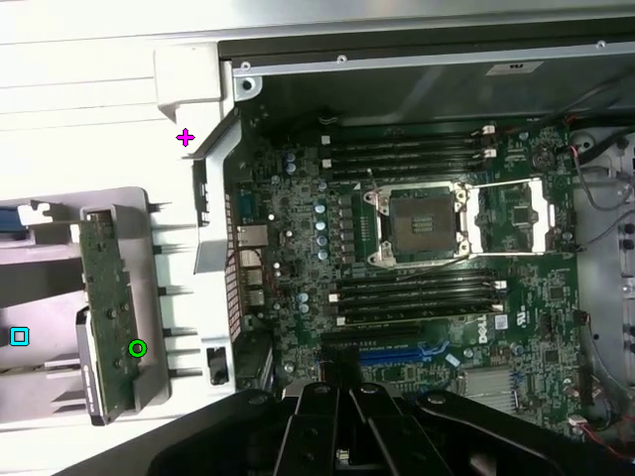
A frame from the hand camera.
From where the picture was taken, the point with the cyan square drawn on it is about 364 mm away.
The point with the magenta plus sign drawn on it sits 205 mm from the camera.
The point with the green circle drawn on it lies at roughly 350 mm from the camera.
